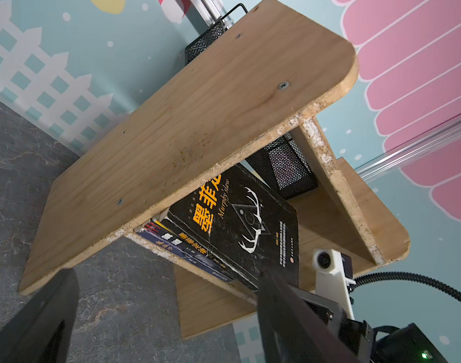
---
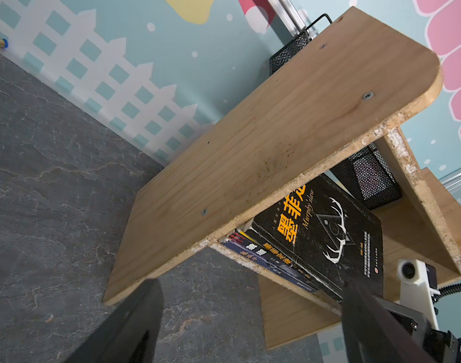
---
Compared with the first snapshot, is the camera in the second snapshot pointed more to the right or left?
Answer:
Left
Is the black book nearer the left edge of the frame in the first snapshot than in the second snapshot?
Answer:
Yes
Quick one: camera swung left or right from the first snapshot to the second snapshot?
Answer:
Left
